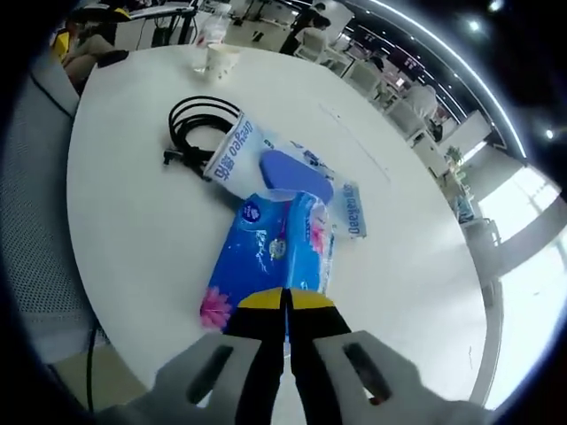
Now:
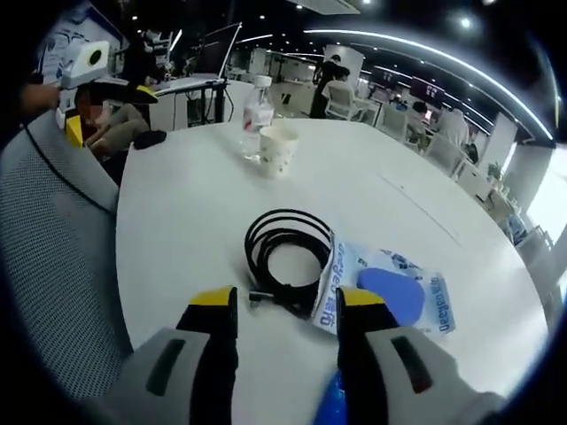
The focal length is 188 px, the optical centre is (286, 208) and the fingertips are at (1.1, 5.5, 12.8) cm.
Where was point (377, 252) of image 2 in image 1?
[287, 143]
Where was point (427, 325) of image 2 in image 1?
[334, 220]
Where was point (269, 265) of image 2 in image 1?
[186, 136]
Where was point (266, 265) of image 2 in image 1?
[184, 135]
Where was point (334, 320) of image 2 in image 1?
[228, 175]
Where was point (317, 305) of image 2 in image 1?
[214, 160]
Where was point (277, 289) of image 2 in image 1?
[188, 151]
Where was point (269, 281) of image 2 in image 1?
[183, 145]
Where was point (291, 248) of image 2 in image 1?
[210, 129]
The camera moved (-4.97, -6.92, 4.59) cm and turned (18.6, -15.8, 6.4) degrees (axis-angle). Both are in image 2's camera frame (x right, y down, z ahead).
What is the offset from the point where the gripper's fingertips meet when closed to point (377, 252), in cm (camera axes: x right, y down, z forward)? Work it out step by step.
Match in image 1: (287, 143)
Lens distortion: too large to triangulate
Depth by eye ≈ 21.7 cm
Right of the camera ≈ 11.8 cm
Down from the camera ≈ 5.7 cm
From the fingertips = (right, down, depth) - fingertips = (11.8, 5.7, 21.7) - (1.1, 5.5, 12.8) = (10.7, 0.2, 8.9) cm
If I closed now, would that point be between the fingertips? no
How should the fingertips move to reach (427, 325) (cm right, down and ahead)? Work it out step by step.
Match in image 1: (334, 220)
Lens distortion: too large to triangulate
Depth by eye ≈ 14.9 cm
Right of the camera ≈ 17.7 cm
Down from the camera ≈ 14.7 cm
From the fingertips = (right, down, depth) - fingertips = (17.7, 14.7, 14.9) - (1.1, 5.5, 12.8) = (16.6, 9.2, 2.1) cm
If I closed now, would that point be between the fingertips? no
